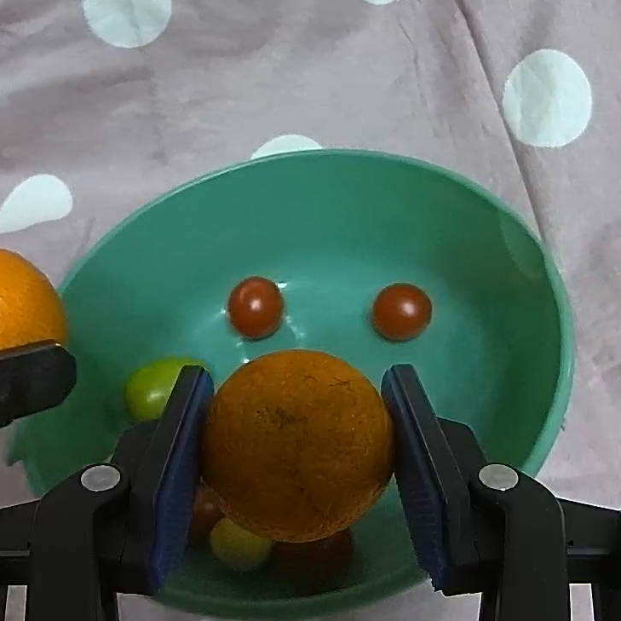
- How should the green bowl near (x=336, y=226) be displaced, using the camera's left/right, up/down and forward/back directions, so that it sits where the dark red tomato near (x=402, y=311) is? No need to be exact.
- 29 mm right; 40 mm down; 21 mm back
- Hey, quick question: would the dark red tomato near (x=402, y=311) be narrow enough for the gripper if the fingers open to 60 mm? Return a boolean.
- true
